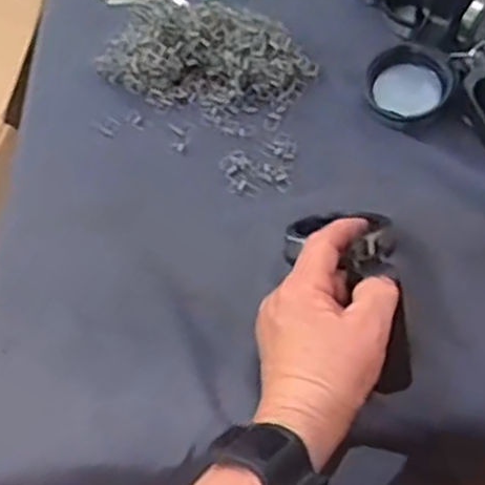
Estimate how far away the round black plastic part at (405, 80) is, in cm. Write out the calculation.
Opposite edges: (365, 82), (456, 82)
Actual size ≈ 7.3 cm
Size in the image = 456 - 365 = 91 px
Focal length ≈ 800 px
Depth = focal length × actual size / size in the image = 800 × 7.3 / 91 = 64.2 cm
